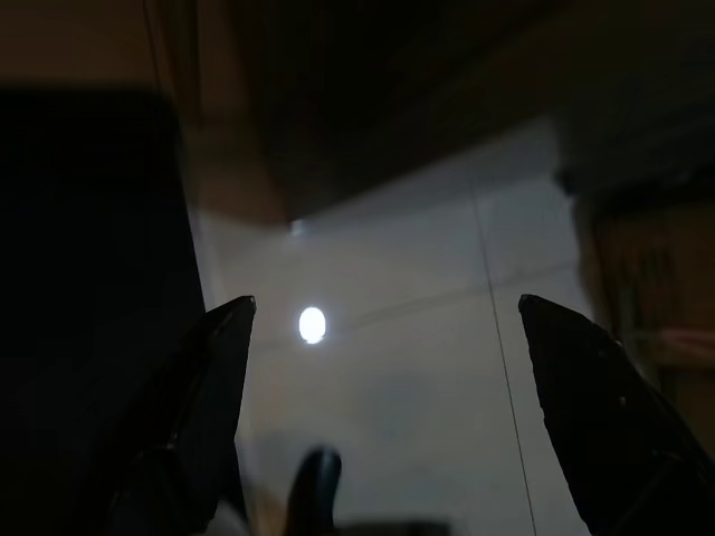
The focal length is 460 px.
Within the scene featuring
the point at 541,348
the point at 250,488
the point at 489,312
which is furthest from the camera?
the point at 489,312

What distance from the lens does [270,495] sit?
672 millimetres

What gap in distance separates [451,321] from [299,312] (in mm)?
303

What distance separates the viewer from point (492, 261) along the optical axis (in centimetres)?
93.4

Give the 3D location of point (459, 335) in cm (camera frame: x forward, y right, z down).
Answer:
(86.8, 18.5, 13.2)

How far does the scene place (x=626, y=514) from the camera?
72 mm

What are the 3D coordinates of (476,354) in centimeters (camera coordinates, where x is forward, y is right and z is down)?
(88.1, 22.0, 17.1)

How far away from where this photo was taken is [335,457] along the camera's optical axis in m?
0.72

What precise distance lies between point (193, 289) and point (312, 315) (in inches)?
7.44

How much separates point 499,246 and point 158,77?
0.69m

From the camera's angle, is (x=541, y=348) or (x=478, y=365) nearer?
(x=541, y=348)

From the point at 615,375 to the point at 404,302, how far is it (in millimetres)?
743

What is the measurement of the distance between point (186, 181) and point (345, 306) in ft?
1.04

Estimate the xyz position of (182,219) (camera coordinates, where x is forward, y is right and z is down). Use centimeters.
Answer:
(65.9, -26.3, -6.9)

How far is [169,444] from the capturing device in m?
0.07

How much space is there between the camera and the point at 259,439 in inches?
26.20

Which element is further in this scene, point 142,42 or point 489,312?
point 489,312

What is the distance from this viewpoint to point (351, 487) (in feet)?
2.36

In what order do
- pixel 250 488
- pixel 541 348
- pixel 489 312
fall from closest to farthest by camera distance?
pixel 541 348, pixel 250 488, pixel 489 312

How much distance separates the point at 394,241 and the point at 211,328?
2.433 ft

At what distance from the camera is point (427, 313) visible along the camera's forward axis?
84.0 centimetres

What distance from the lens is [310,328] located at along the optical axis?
0.73 meters

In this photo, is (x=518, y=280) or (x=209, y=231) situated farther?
(x=518, y=280)
